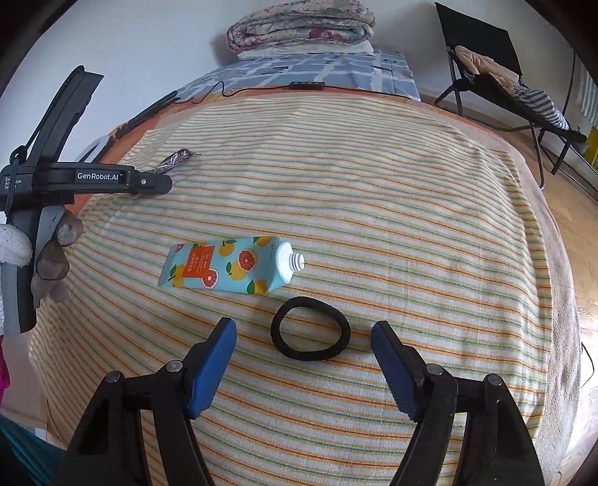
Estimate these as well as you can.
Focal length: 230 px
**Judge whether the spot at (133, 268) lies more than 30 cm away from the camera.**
No.

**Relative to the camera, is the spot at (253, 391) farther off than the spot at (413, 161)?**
No.

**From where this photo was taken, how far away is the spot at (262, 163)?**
The camera is 19.9 cm from the spot at (262, 163).

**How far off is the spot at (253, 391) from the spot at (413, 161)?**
It comes to 22.4 cm.

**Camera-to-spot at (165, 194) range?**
Estimated at 19.7 cm.

